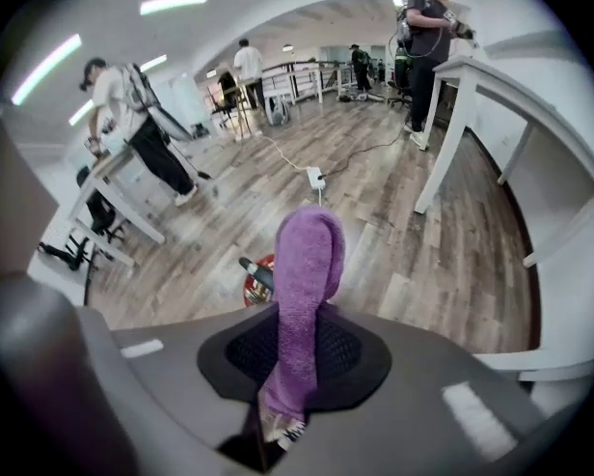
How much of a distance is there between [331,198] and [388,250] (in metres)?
0.436

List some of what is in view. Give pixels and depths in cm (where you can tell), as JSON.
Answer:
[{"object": "extinguisher", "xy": [255, 286]}, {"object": "cloth", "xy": [307, 277], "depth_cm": 9.8}]

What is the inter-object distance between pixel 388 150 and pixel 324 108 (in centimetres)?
188.1

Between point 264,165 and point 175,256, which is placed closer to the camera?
point 175,256

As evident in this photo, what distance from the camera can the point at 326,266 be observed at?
0.099m

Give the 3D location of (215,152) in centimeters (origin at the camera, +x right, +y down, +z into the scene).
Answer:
(-122.3, -126.7, 182.4)

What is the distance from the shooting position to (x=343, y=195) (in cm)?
83.5

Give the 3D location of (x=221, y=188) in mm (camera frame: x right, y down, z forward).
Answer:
(-674, -432, 1179)

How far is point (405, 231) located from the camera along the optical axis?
0.632 metres

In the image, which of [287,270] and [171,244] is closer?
[287,270]

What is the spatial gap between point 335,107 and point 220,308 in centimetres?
317.8

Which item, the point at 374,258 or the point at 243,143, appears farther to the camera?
the point at 243,143

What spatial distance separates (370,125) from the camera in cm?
138.2

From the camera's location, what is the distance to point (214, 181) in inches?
50.80

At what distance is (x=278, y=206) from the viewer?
0.901 metres

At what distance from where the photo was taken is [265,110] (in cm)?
170.7

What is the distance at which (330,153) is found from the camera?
44.59 inches

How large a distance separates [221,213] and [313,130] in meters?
1.417
